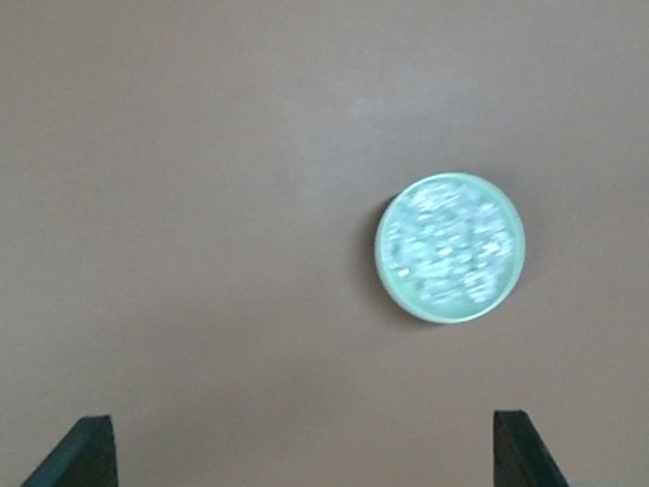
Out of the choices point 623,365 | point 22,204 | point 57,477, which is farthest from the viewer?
point 623,365

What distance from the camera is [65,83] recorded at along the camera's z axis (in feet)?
1.958

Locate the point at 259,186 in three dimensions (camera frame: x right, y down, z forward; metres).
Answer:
(-0.062, -0.055, 0.612)

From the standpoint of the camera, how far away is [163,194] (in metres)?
0.607

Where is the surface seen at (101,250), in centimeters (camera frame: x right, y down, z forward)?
(-20.7, 0.6, 60.7)

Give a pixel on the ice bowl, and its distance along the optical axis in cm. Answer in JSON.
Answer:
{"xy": [452, 249], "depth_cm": 59.4}

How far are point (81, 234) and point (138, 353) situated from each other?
4.84 inches

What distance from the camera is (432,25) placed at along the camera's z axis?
24.21 inches

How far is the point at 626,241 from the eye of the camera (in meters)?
0.638

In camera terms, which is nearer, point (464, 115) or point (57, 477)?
point (57, 477)

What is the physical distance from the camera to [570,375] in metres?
0.640

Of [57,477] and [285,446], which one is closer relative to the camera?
[57,477]

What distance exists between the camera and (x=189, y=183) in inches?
23.95

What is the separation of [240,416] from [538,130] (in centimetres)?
40.3

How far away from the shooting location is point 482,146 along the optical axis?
62.4 centimetres

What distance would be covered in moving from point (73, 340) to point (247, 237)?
186mm

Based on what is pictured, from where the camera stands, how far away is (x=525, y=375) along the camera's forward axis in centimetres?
63.7

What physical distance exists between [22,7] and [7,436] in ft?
1.304
